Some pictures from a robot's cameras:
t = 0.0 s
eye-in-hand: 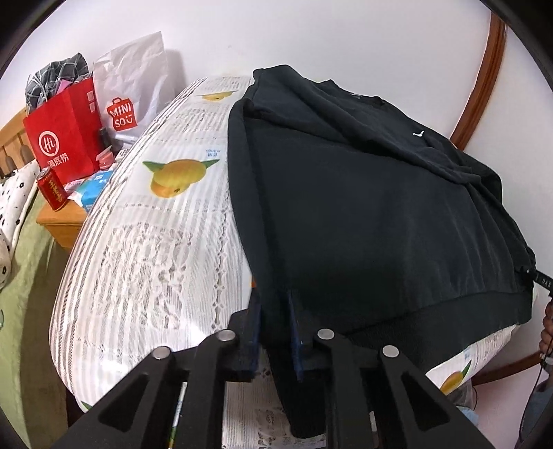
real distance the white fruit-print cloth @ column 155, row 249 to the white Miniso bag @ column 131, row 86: 487mm.
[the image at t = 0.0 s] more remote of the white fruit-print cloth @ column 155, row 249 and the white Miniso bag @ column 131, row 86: The white Miniso bag.
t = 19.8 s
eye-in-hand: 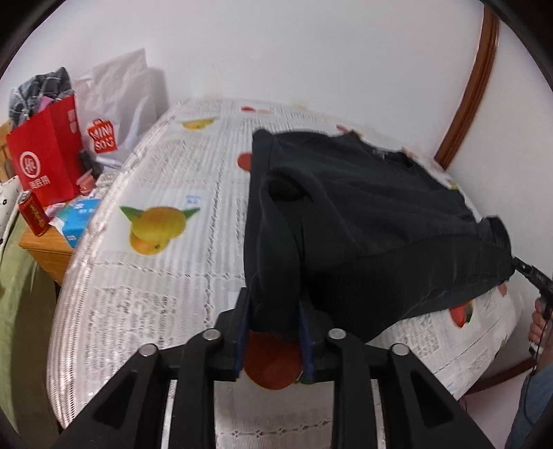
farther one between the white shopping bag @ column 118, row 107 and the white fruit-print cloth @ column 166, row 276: The white shopping bag.
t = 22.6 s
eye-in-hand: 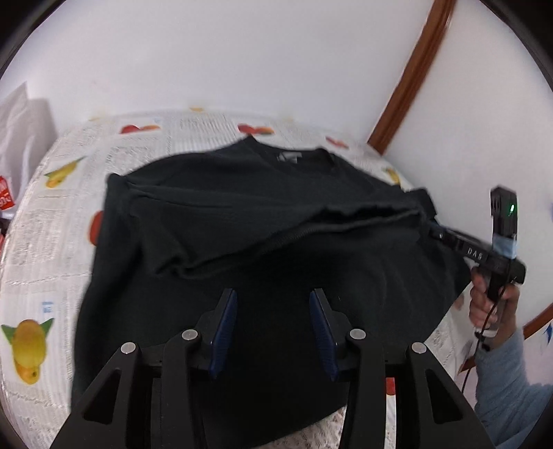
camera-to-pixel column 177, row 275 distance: 165mm.
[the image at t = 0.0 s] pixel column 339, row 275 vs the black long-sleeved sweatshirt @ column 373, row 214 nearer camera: Pixel column 339, row 275.
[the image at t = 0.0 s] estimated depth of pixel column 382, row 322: 115mm.
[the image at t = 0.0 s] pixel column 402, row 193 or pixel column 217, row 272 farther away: Pixel column 402, row 193.
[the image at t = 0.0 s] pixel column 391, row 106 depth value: 439mm.
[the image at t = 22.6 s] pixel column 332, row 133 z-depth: 552mm.
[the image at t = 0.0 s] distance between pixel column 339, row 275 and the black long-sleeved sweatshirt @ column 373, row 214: 75mm.
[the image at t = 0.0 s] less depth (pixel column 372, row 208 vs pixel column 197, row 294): Pixel column 197, row 294.
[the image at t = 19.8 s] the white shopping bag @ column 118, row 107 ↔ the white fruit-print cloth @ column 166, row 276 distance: 455mm.
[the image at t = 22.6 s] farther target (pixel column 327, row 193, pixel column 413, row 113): Pixel column 413, row 113.
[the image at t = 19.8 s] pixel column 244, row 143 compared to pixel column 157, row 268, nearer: Pixel column 157, row 268.
